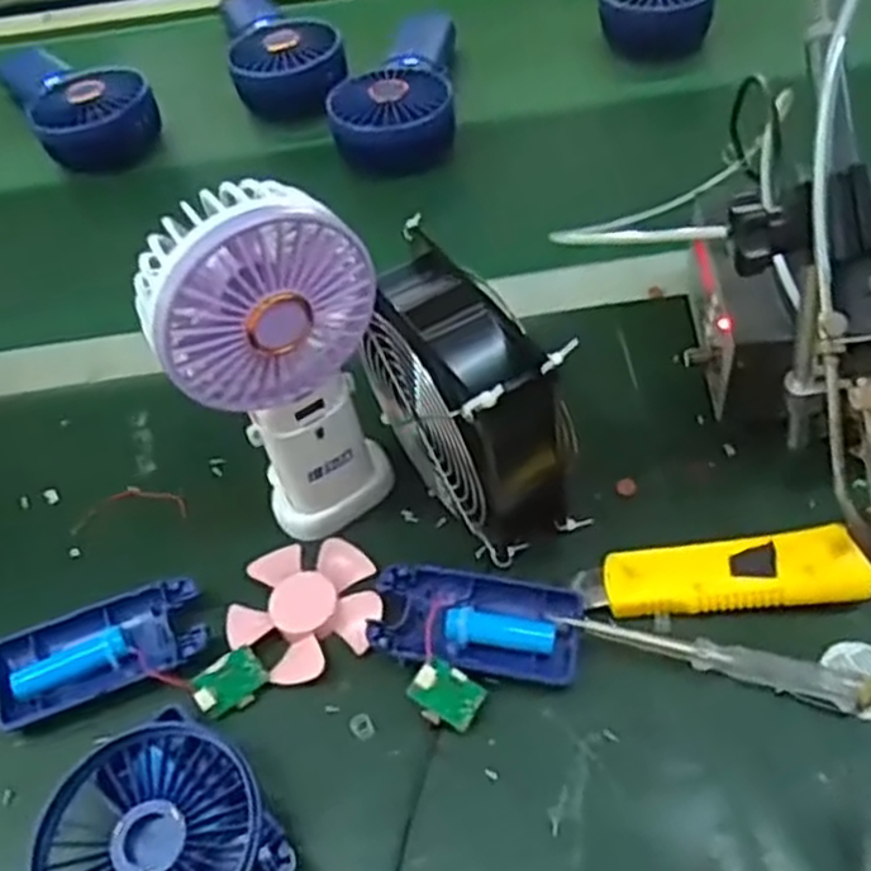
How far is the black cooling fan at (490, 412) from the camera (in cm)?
42.7
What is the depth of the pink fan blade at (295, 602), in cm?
42.9
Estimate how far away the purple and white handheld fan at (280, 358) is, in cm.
39.9
